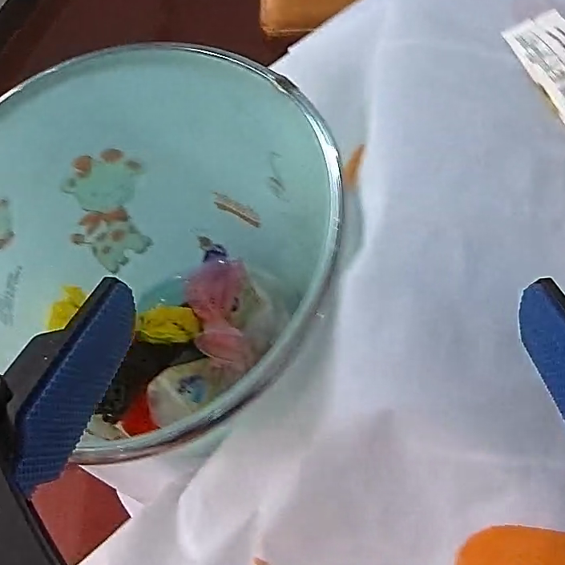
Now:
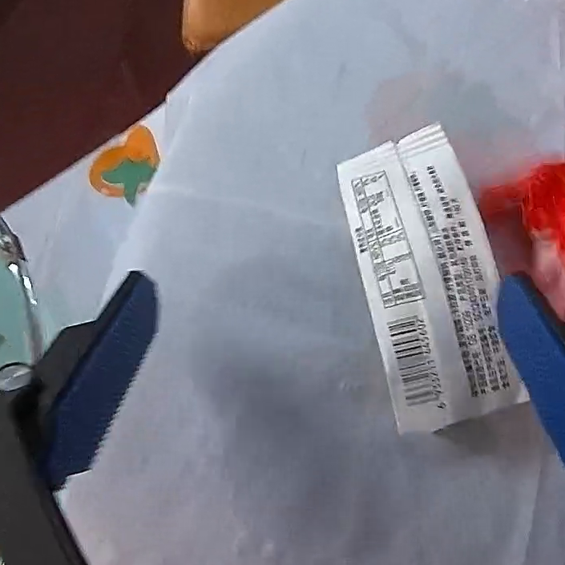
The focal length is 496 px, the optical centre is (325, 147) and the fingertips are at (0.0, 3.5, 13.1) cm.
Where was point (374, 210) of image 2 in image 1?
[533, 46]
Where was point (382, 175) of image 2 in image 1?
[531, 32]
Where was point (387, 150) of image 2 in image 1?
[529, 22]
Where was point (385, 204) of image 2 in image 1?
[538, 43]
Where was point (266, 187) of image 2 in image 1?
[463, 40]
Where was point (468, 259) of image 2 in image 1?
out of view
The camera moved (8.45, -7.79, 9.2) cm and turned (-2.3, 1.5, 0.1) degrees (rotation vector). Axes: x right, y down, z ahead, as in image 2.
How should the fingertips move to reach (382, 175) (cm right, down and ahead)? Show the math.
Same point in image 1: (531, 32)
Lens distortion: too large to triangulate
Estimated depth ≈ 14.7 cm
Right of the camera = (x - centre x) × depth / focal length = (382 - 325) × 14.7 / 496 = 1.7 cm
Down from the camera = (y - centre y) × depth / focal length = (175 - 147) × 14.7 / 496 = 0.8 cm
Offset = (right, down, depth) - fingertips = (1.7, 0.8, 14.7) - (0.0, 3.5, 13.1) = (1.7, -2.7, 1.6) cm
Between the fingers? no
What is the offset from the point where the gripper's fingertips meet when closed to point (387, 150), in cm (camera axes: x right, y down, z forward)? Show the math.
Same point in image 1: (529, 22)
Lens distortion: too large to triangulate
Estimated depth ≈ 15.4 cm
Right of the camera = (x - centre x) × depth / focal length = (387 - 325) × 15.4 / 496 = 1.9 cm
Down from the camera = (y - centre y) × depth / focal length = (150 - 147) × 15.4 / 496 = 0.1 cm
Offset = (right, down, depth) - fingertips = (1.9, 0.1, 15.4) - (0.0, 3.5, 13.1) = (1.9, -3.4, 2.3) cm
Between the fingers? no
